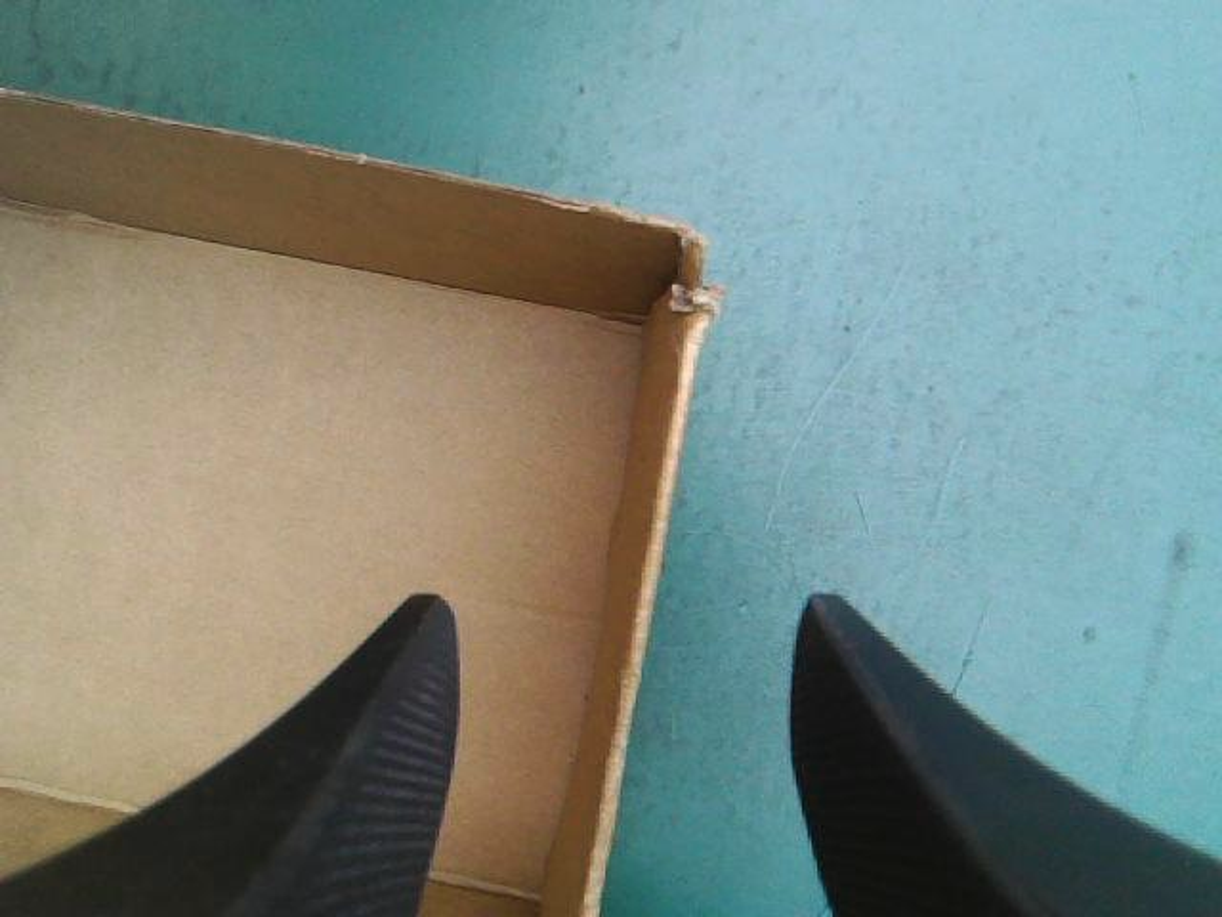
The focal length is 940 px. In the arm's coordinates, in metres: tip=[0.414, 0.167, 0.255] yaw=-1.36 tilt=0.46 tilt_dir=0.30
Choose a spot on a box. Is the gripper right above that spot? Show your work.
Box: at (316, 386)
Spot straight below the gripper: (631, 578)
Error right in the image ≈ -0.100 m
Error up in the image ≈ 0.055 m
Image right, in the arm's axes = (cos(yaw), sin(yaw)) = (cos(-1.36), sin(-1.36)) = (0.209, -0.978)
Image up, in the arm's axes = (-sin(yaw), cos(yaw)) = (0.978, 0.209)
Move = error right * image right + error up * image up = -0.100 * (0.209, -0.978) + 0.055 * (0.978, 0.209) = (0.033, 0.109) m
Target = tip + move = (0.414, 0.167) + (0.033, 0.109) = (0.447, 0.276) m
Distance to move = sqrt(0.033^2 + 0.109^2) = 0.114 m
Lined up (within 0.02 m)? 0.114 >= 0.02, so no
